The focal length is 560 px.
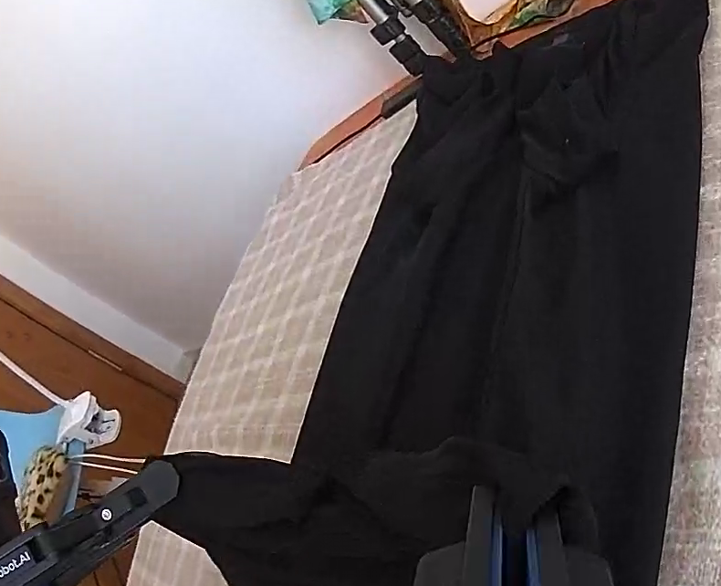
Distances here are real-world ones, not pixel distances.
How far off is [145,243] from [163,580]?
3.070ft

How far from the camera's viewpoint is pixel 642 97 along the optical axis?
0.770 ft

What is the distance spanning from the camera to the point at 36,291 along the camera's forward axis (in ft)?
4.95

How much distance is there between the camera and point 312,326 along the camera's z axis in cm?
37.7

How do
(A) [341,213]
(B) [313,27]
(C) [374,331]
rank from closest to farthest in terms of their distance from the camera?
(C) [374,331] → (A) [341,213] → (B) [313,27]

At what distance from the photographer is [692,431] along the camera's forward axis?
0.463 feet

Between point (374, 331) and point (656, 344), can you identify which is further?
point (374, 331)

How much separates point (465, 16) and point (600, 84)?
0.23 metres

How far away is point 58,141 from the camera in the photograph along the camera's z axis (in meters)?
0.95

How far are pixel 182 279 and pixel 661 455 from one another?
125.1cm

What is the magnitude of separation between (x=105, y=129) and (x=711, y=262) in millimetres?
950

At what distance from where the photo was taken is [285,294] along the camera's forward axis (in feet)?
1.49

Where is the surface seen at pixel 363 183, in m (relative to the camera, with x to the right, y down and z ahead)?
(0.000, -0.090, 0.462)

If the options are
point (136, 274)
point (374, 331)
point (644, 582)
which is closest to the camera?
point (644, 582)

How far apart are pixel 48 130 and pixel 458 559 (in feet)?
3.64

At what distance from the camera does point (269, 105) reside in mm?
716

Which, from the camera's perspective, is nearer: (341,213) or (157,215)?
(341,213)

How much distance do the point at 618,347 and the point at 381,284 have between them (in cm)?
16.3

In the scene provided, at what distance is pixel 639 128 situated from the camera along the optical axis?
222mm

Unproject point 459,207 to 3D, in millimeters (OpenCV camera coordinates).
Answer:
(52, -46, 298)

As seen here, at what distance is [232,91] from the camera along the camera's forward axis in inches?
28.06

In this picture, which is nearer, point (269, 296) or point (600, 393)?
point (600, 393)

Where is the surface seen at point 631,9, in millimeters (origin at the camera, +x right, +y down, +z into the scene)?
(150, -178, 282)
